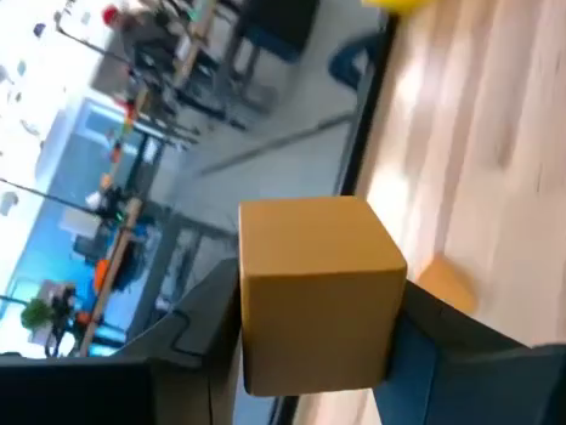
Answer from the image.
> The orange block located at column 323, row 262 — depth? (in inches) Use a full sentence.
The orange block located at column 323, row 262 is at a depth of 2.8 in.
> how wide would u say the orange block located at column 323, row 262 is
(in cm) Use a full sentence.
A gripper closing on the orange block located at column 323, row 262 needs an opening of about 2.9 cm.
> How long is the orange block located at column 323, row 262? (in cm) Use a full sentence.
The real-world length of the orange block located at column 323, row 262 comes to approximately 4.2 cm.
